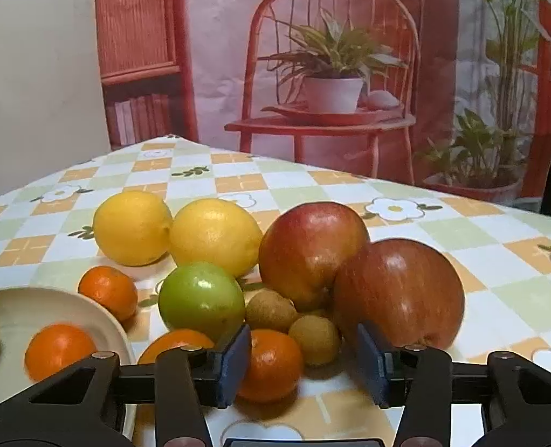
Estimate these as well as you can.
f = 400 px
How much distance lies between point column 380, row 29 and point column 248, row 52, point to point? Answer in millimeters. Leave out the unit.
307
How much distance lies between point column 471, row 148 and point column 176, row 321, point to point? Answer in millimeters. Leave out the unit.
1007
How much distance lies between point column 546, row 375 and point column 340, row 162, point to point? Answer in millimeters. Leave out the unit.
913
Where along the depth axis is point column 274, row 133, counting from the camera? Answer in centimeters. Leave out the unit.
91.3
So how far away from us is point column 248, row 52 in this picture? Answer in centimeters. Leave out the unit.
82.2
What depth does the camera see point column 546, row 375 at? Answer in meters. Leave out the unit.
0.069
